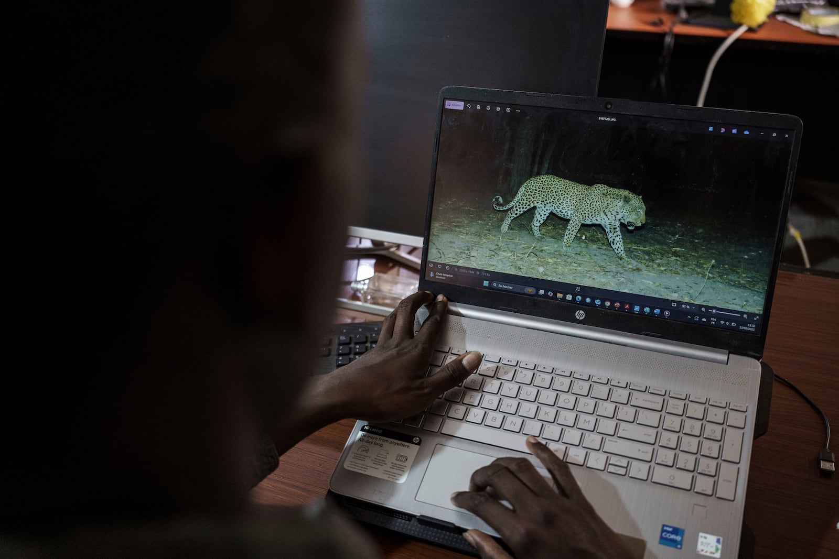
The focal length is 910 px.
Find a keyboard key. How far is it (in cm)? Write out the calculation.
Location: (485, 435)
Edges: (443, 426), (526, 446)
Apparent span = sqrt((526 - 443)^2 + (446 - 426)^2) = 85 px
Real span ≈ 7.9 cm
Depth = focal length * real span / apparent span = 910 * 7.9 / 85 = 84.6 cm
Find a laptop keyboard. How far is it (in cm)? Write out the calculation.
Location: (595, 423)
Edges: (431, 372), (741, 452)
Apparent span = sqrt((741 - 431)^2 + (452 - 372)^2) = 320 px
Real span ≈ 29.5 cm
Depth = focal length * real span / apparent span = 910 * 29.5 / 320 = 83.9 cm
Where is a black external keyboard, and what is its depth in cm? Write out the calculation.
Location: (346, 344)
Edges: (316, 370), (381, 322)
Apparent span = sqrt((381 - 316)^2 + (370 - 322)^2) = 81 px
Real span ≈ 8.6 cm
Depth = focal length * real span / apparent span = 910 * 8.6 / 81 = 96.6 cm
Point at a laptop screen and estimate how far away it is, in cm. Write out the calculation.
Location: (610, 211)
Edges: (434, 191), (781, 231)
Apparent span = sqrt((781 - 434)^2 + (231 - 191)^2) = 349 px
Real span ≈ 34.4 cm
Depth = focal length * real span / apparent span = 910 * 34.4 / 349 = 89.7 cm
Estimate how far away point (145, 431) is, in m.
0.45
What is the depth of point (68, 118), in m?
0.41
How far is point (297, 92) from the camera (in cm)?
42.4
